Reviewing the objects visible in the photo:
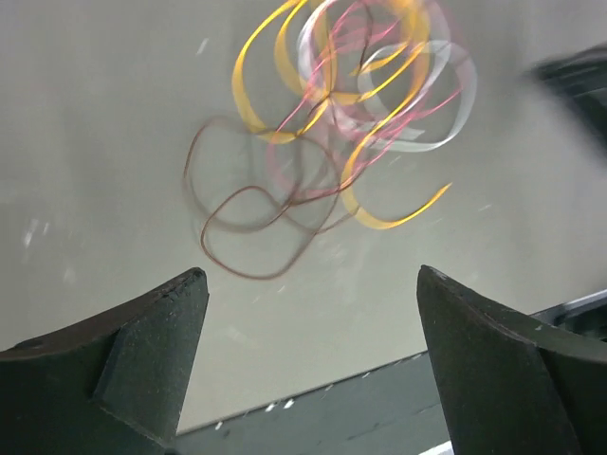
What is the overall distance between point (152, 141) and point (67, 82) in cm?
5.7

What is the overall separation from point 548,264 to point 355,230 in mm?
245

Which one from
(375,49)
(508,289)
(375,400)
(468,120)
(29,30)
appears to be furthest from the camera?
(508,289)

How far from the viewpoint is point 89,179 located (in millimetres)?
236

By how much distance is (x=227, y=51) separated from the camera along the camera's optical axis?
247 millimetres

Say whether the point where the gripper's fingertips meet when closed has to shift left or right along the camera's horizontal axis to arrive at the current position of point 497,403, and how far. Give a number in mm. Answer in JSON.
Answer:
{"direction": "right", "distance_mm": 42}

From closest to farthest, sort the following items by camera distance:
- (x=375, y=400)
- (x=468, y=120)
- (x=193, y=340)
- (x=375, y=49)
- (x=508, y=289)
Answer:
(x=193, y=340) → (x=375, y=49) → (x=468, y=120) → (x=375, y=400) → (x=508, y=289)

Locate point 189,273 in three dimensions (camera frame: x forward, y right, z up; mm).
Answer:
(135, -43, -17)

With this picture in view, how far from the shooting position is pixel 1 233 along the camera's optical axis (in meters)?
0.23

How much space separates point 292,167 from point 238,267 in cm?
8.7

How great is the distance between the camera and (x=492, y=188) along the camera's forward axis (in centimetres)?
35.1

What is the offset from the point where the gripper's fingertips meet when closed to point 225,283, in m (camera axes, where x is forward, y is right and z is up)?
(0.133, -0.064, -0.023)

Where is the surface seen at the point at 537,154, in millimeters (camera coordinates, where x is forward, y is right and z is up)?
(361, 225, 73)

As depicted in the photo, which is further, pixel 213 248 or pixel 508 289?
pixel 508 289

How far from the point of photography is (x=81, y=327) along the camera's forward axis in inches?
3.40

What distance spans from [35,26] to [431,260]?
33.6cm

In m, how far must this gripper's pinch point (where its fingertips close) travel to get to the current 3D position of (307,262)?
0.15

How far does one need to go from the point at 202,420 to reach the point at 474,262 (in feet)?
0.94

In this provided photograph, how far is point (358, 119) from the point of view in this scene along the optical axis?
0.947 ft

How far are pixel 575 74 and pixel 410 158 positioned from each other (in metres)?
0.13

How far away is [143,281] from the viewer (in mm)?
261

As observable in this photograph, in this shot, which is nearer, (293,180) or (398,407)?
(293,180)

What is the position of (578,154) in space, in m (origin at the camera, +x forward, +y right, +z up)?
(0.380, 0.280, 0.076)

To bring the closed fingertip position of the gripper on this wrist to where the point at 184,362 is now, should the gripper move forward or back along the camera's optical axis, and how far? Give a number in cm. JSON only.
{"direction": "back", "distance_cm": 2.7}

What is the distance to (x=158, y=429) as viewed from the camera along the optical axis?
0.337ft

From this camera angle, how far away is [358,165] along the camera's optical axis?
0.979 feet

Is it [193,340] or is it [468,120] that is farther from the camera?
[468,120]
